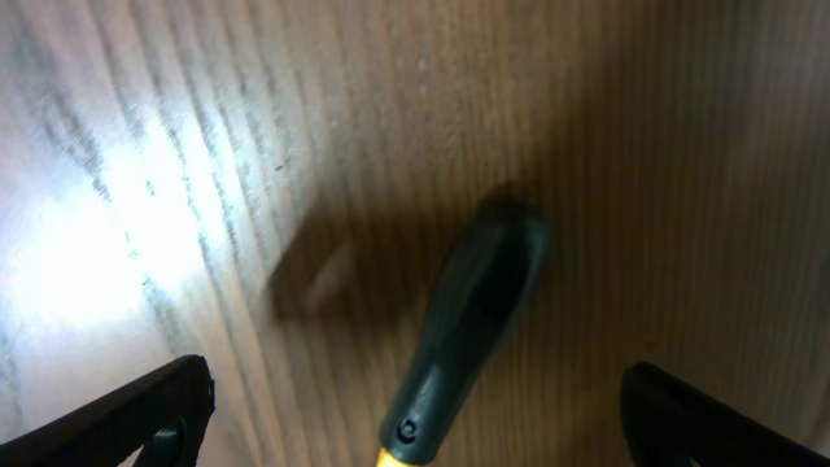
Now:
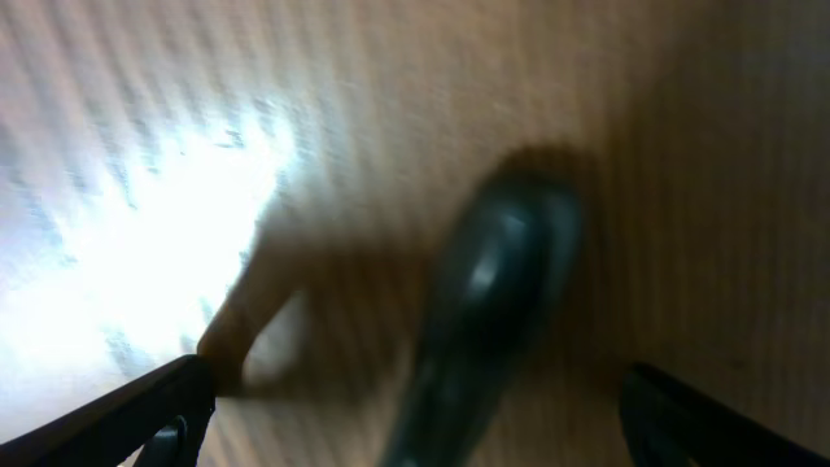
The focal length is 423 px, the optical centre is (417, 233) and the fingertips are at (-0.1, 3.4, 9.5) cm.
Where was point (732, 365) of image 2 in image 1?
[647, 344]
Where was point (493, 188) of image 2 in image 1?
[488, 213]
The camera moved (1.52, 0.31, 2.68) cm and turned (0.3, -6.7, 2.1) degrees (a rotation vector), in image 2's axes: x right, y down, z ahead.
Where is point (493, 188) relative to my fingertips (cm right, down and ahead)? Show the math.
In image 1: (488, 213)
Lens distortion: small
Corrected for the turn = (488, 213) rotated by (-0.3, 6.7, -2.1) degrees = (539, 211)
Disparity in x = 539 - 493 = 46 px
Pixels from centre = 539 - 417 = 122 px
Depth = (focal length * move right - pixels from centre * move ahead) / disparity = (423 * 1.52 - 122 * 2.68) / 46 = (642.96 - 326.96) / 46 = 316 / 46 = 6.9 cm
Right of the camera = (x - centre x) * depth / focal length = (493 - 417) * 6.9 / 423 = 1.2 cm
Down from the camera = (y - centre y) * depth / focal length = (188 - 233) * 6.9 / 423 = -0.7 cm
From the fingertips = (right, down, depth) - fingertips = (1.2, -0.7, 6.9) - (-0.1, 3.4, 9.5) = (1.3, -4.1, -2.6) cm
Between the fingers? no
